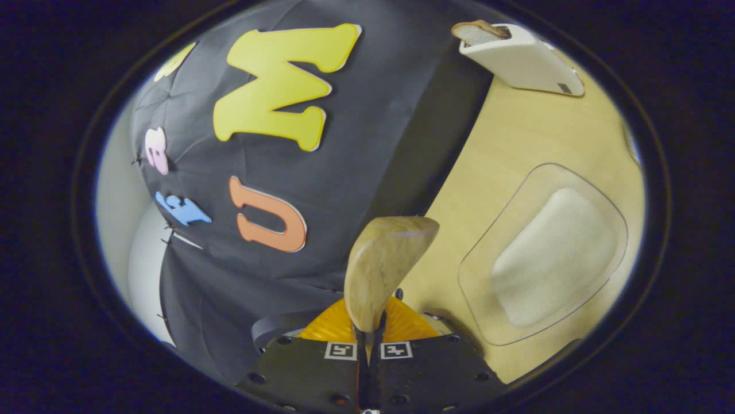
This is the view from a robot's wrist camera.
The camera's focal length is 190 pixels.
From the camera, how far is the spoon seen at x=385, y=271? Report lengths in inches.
Depth: 3.3 inches.

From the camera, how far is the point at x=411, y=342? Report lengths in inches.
Depth: 2.7 inches.

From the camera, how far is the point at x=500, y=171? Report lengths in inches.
Depth: 12.5 inches.

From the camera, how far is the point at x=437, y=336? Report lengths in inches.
Depth: 2.8 inches.

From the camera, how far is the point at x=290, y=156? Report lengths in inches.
Depth: 17.2 inches.

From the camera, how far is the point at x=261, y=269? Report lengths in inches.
Depth: 27.0 inches.

